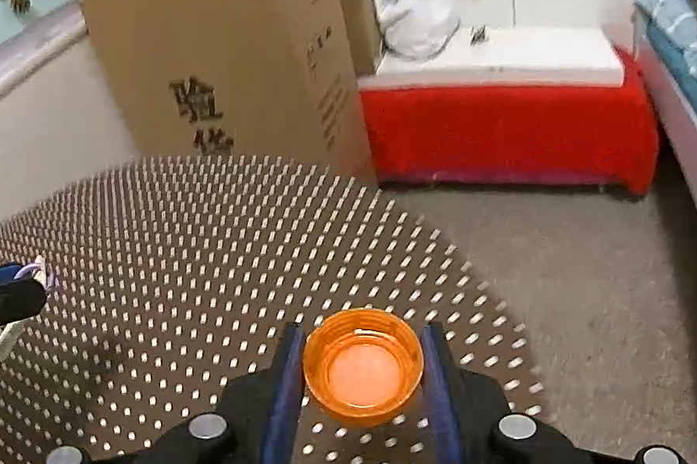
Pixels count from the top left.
width of the orange bottle cap at (362,377) (cm): 3.0
measured distance the orange bottle cap at (362,377) to the cardboard box at (235,47) (cm): 80.5
nearer of the orange bottle cap at (362,377) and the cardboard box at (235,47): orange bottle cap
